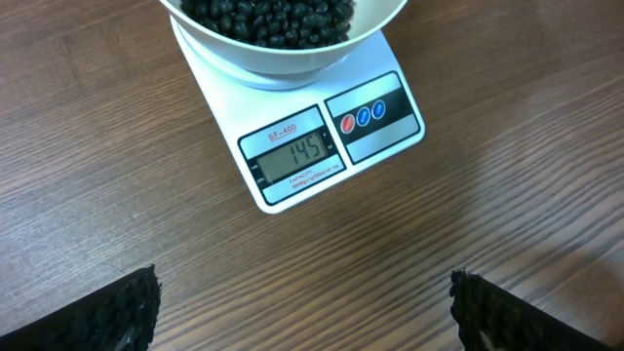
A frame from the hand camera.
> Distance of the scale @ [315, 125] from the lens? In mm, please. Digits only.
243
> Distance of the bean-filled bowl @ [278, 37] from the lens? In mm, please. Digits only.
206
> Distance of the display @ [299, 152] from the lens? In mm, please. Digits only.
241
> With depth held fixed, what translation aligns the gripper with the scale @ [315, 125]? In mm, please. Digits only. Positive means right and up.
(2, 0)
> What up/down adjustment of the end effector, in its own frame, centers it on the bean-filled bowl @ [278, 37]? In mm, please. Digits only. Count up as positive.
63
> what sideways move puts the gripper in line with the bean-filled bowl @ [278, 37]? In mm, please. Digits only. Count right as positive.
-22
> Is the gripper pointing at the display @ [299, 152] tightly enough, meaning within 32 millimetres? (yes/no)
yes
